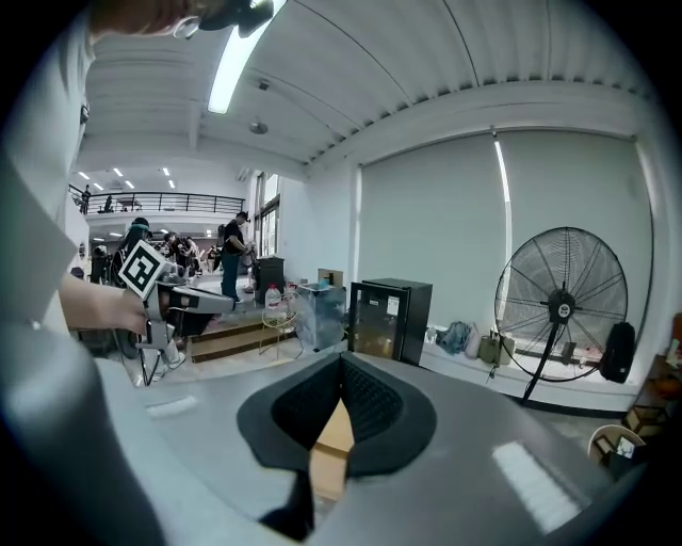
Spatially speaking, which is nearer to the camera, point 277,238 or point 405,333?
point 405,333

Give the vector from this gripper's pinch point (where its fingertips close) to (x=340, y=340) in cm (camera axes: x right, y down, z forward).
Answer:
(0.6, 88.3, 207.3)

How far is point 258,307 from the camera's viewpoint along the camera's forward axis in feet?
8.61

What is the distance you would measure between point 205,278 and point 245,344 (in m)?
4.10

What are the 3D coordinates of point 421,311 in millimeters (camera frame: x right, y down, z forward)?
(531, 245, 977)

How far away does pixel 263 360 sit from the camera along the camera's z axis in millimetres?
1636

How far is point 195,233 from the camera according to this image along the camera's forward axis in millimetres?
4797

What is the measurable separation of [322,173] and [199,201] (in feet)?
18.76

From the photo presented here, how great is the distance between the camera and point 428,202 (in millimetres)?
1496

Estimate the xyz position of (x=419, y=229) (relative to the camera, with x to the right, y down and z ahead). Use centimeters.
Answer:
(85.6, -48.7, 161.4)

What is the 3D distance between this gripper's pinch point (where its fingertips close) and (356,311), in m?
0.98

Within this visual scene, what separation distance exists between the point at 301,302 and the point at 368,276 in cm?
95.5

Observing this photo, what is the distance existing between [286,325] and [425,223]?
2.22 metres

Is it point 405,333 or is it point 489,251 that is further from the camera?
point 489,251

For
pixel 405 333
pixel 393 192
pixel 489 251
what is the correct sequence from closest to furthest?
1. pixel 405 333
2. pixel 489 251
3. pixel 393 192

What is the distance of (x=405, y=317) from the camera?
836 millimetres

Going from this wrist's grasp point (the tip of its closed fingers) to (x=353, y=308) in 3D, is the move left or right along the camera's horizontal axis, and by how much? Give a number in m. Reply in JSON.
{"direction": "right", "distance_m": 0.093}

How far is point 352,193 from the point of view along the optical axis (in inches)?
80.91

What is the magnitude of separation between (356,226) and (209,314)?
82.95 inches

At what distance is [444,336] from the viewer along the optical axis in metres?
1.33

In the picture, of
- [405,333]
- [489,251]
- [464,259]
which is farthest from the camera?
[464,259]

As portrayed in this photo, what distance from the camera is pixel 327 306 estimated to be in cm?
195.7

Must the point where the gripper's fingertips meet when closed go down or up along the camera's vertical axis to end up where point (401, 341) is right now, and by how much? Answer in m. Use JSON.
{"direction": "down", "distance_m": 0.333}

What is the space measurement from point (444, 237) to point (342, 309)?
4.965 feet

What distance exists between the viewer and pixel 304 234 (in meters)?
2.87

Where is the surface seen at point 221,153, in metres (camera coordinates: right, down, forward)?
(-1.669, -1.701, 1.615)

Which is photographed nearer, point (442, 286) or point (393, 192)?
point (442, 286)
